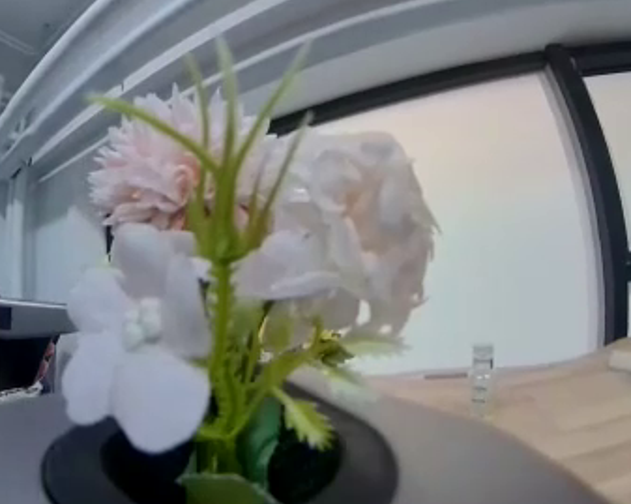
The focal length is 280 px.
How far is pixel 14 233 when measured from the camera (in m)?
1.313

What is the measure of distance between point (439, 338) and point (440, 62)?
3.546 ft

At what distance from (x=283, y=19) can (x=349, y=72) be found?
13.18 inches

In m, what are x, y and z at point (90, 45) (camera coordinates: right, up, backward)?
(-0.815, 0.817, -0.692)

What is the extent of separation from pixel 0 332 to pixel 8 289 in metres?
2.414

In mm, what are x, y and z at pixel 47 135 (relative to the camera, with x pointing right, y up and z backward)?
(-1543, 695, -1089)

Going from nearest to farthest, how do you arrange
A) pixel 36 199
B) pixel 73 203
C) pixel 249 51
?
pixel 249 51 → pixel 73 203 → pixel 36 199

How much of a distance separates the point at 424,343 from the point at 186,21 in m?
1.549

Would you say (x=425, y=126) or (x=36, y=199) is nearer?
(x=425, y=126)

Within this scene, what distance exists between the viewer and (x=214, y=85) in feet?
3.580

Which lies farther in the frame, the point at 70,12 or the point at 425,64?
the point at 70,12

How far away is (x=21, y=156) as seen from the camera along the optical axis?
118.1cm

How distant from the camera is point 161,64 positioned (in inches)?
38.57

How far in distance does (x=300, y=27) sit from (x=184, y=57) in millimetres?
507

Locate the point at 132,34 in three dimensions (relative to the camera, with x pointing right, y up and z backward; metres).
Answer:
(-0.660, 0.867, -0.759)

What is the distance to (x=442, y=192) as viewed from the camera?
3.823ft

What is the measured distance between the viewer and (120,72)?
879mm

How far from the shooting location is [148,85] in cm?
107.1

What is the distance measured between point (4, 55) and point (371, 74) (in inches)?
113.49

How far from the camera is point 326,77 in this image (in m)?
1.025

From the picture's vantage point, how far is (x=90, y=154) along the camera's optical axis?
1354mm

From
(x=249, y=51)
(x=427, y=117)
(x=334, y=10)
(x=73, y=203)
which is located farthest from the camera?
(x=73, y=203)

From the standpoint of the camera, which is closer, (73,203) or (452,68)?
(452,68)
